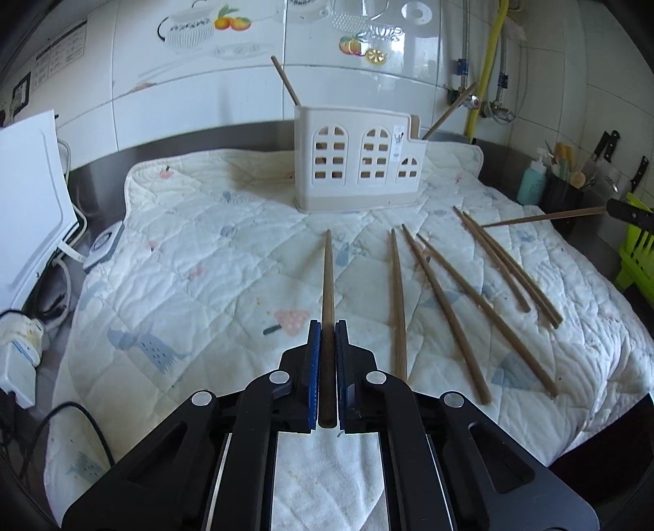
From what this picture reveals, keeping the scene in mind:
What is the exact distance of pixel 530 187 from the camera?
0.455 m

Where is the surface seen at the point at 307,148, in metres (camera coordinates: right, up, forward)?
(-0.027, 0.142, 0.285)

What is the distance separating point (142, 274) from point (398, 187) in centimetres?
35.5

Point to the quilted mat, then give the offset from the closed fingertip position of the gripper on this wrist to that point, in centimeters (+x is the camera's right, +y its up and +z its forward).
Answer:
(204, 266), offset (-12.7, 3.3, 10.4)

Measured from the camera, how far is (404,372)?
0.506ft

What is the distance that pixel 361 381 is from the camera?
0.073 metres

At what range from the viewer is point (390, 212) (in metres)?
0.350

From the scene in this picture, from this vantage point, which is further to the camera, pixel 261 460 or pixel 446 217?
pixel 446 217

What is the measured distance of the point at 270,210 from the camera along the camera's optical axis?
0.335 m

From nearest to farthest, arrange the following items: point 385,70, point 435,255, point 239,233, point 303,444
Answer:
point 303,444 → point 435,255 → point 239,233 → point 385,70

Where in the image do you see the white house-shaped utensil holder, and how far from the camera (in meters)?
[360, 167], 0.313 meters

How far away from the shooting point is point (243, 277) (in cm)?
22.4

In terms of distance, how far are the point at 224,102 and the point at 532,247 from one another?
0.563 metres

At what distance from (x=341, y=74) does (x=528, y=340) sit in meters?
0.494

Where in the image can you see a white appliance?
(29, 213)

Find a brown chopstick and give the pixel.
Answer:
(328, 278)

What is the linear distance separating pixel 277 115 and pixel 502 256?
1.390ft

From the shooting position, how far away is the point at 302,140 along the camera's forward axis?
28.0 cm

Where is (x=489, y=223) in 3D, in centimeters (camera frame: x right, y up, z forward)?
(26.3, 6.7, 35.1)

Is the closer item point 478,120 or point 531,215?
point 531,215

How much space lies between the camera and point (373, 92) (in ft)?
1.332
